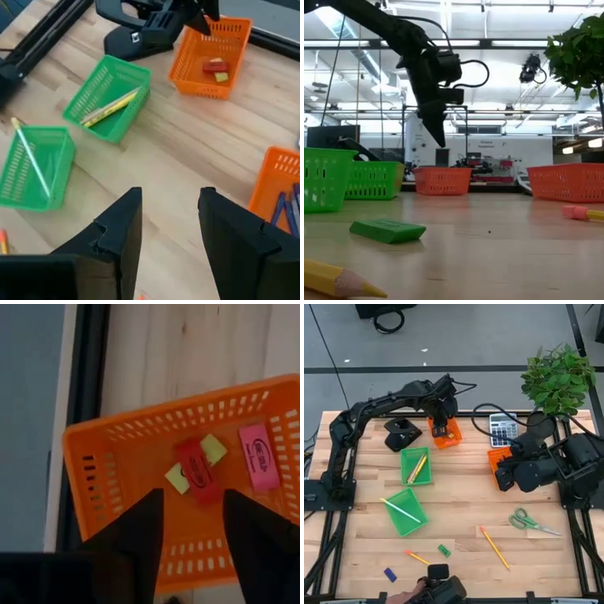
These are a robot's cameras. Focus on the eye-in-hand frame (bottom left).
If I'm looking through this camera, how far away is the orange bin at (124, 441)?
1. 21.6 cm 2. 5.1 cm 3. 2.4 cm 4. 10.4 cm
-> 1
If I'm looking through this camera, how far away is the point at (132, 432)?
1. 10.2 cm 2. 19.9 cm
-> 2
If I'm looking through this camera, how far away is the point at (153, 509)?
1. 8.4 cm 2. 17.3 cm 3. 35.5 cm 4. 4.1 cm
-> 1
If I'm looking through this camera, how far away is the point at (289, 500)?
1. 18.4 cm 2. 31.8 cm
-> 1
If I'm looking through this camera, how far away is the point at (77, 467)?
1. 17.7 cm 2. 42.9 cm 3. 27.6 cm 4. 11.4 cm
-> 1
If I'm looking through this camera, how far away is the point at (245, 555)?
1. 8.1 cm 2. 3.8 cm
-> 1
